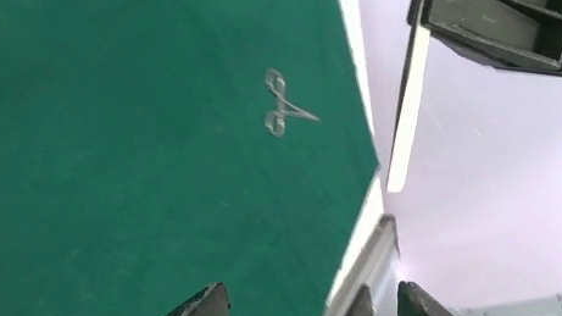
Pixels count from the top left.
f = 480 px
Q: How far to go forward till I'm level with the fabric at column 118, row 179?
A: 134 millimeters.
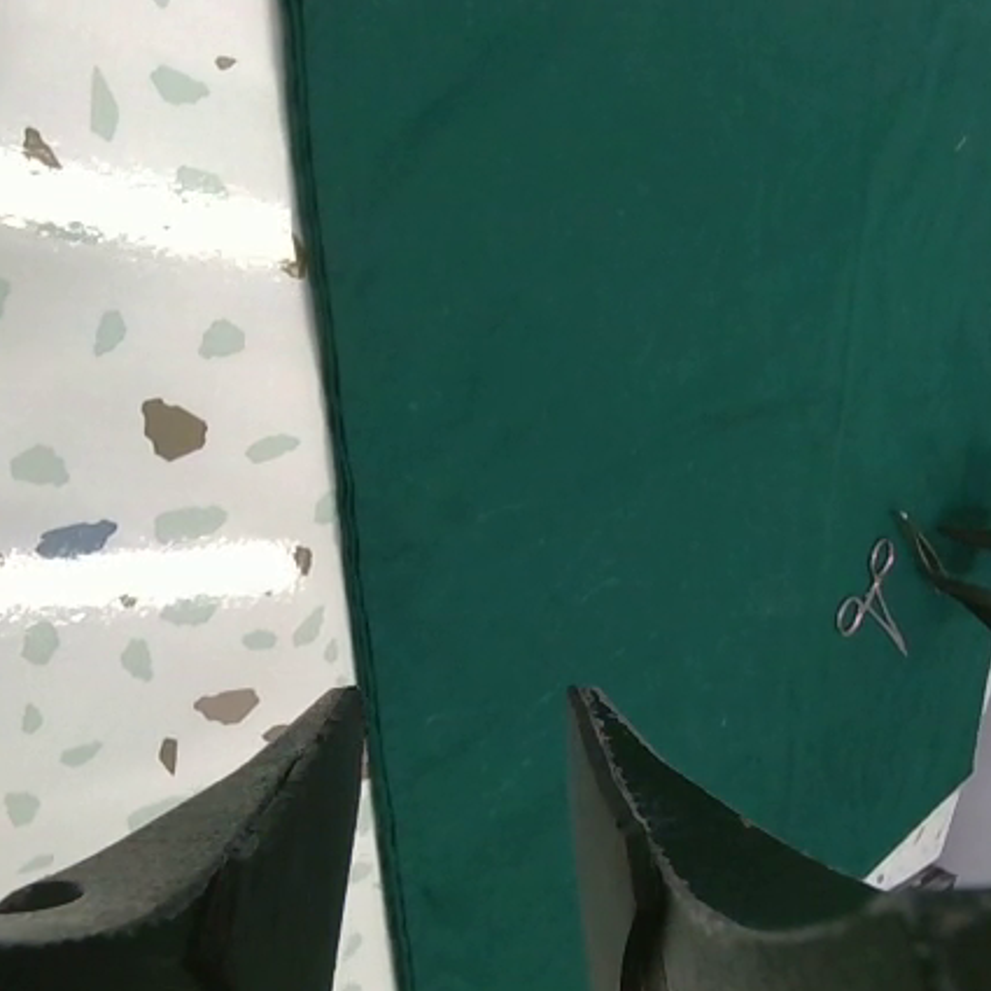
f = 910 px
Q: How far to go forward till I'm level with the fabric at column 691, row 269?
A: 239 millimeters.
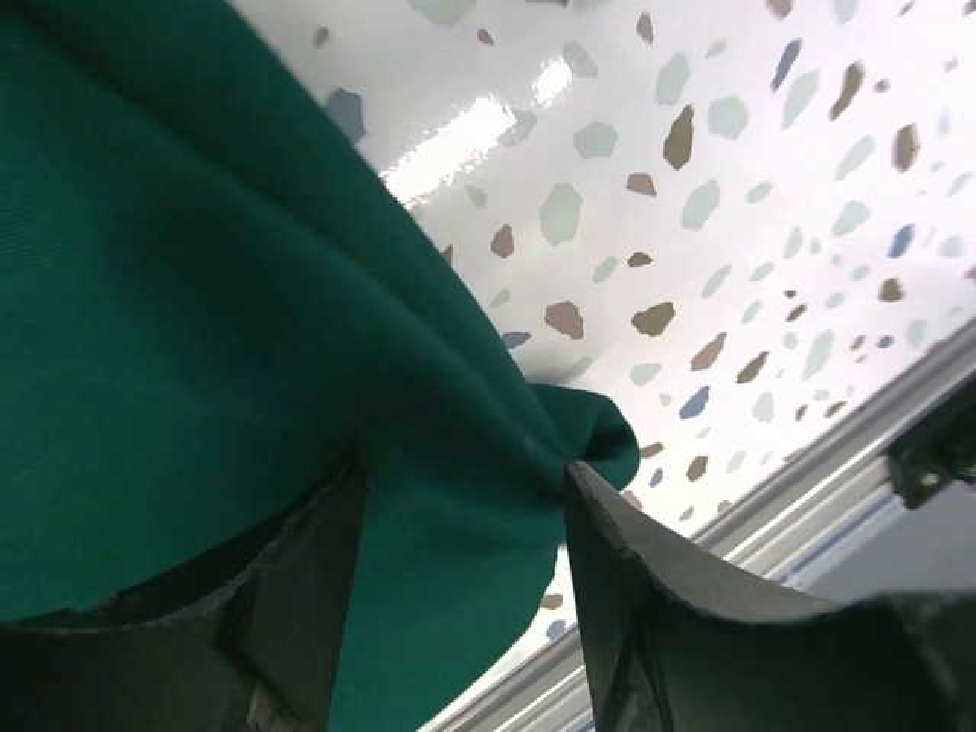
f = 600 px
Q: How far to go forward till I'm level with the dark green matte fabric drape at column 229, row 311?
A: 22 millimeters.
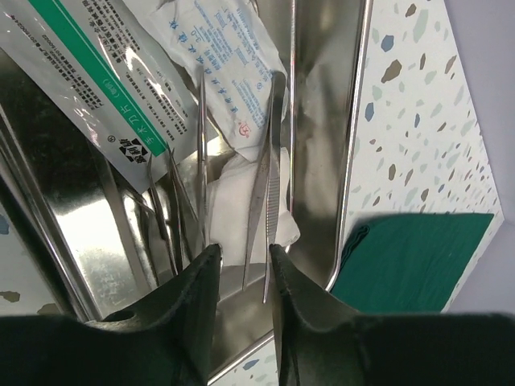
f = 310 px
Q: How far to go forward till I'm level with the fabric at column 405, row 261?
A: 146 millimeters.
